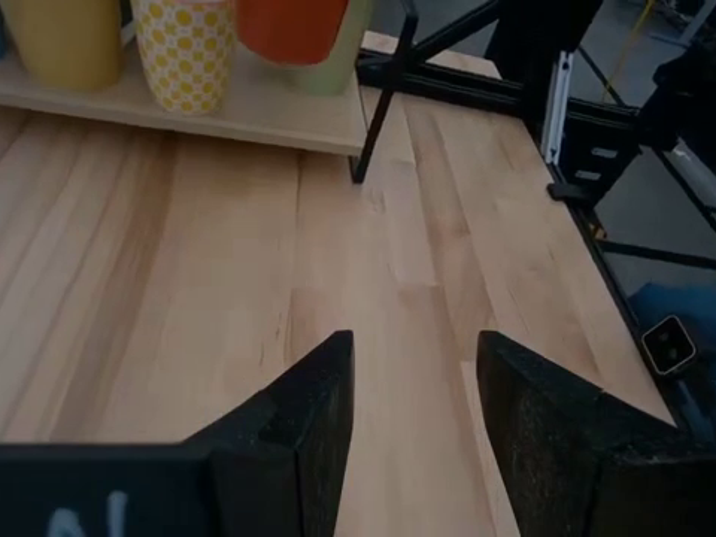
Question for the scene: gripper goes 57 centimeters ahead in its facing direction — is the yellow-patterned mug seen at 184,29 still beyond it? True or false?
False

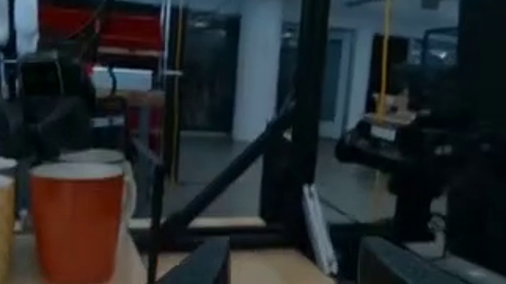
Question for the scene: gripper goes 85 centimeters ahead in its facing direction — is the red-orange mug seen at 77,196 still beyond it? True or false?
False

